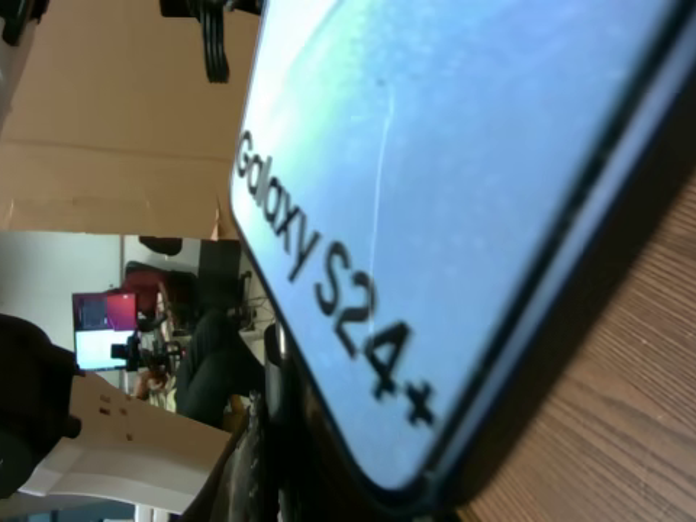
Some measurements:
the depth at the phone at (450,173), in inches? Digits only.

1.6

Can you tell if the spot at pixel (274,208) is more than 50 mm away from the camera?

Yes

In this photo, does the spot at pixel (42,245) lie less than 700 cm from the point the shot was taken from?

Yes

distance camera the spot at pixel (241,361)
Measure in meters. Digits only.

1.762

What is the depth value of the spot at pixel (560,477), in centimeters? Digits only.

33.7

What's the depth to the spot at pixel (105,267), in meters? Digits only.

3.095

